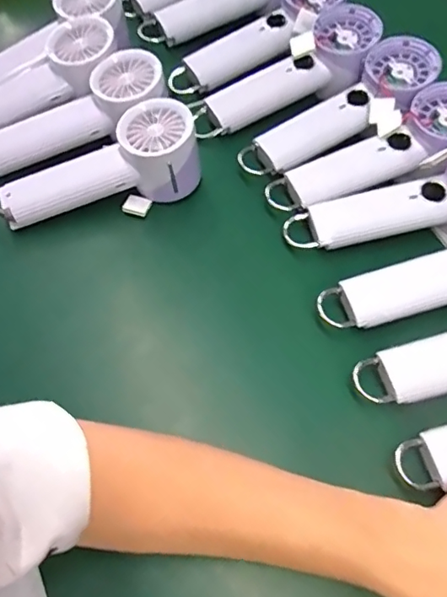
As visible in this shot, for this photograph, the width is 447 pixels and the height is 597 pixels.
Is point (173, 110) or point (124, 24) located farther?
point (124, 24)

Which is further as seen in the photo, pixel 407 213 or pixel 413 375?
pixel 407 213

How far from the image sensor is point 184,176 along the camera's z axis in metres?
0.439

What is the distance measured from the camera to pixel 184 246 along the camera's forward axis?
17.64 inches

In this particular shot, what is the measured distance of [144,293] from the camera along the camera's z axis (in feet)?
1.444

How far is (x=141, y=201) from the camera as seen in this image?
1.483 ft

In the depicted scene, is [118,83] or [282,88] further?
[282,88]

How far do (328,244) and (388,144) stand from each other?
0.340 ft

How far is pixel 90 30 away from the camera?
46.5 centimetres

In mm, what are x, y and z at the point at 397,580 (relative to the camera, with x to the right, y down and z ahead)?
(88, 144, 259)

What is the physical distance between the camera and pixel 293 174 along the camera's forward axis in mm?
460

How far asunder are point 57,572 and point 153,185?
303 millimetres

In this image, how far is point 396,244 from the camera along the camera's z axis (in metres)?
0.444

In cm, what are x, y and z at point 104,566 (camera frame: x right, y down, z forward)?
(-7.7, 17.2, 31.6)

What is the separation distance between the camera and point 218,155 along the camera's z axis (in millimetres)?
489

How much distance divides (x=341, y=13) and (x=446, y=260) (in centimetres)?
27.1

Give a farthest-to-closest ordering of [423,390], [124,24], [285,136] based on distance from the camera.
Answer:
[124,24]
[285,136]
[423,390]

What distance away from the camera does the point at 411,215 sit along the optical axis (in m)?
0.431

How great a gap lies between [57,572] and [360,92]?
0.457 m

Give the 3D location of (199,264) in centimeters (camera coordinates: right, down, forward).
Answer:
(-2.1, -3.0, 44.5)

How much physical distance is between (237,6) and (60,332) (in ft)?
1.294

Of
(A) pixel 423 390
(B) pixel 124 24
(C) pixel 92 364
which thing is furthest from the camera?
(B) pixel 124 24

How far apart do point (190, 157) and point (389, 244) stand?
0.184 m
